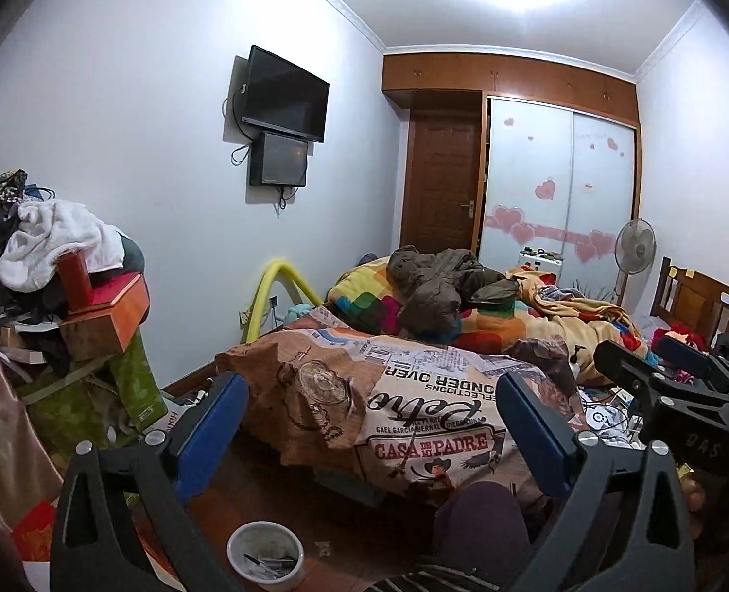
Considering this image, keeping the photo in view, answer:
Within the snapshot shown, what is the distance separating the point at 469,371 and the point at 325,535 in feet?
2.21

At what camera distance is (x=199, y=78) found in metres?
0.91

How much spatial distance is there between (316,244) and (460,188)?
6.090 ft

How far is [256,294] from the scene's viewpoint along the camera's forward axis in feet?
5.35

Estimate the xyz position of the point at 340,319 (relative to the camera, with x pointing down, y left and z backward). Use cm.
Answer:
(9.9, 10.0, -126.9)

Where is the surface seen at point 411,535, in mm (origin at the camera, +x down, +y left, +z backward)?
(746, -140, -696)

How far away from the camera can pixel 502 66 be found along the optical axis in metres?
1.91

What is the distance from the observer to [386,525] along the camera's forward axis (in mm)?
737

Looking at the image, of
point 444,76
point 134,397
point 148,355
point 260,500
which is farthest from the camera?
point 444,76

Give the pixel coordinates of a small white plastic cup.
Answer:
[266,556]

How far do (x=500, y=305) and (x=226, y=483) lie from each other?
1.19 meters

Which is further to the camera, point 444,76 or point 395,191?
point 395,191

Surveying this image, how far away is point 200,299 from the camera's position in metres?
1.29

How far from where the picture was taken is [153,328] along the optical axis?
1063 mm

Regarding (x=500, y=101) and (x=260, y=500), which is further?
(x=500, y=101)

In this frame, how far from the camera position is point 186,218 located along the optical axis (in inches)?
44.10

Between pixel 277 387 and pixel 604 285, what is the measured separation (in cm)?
278.8

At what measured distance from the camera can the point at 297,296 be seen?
199.5cm
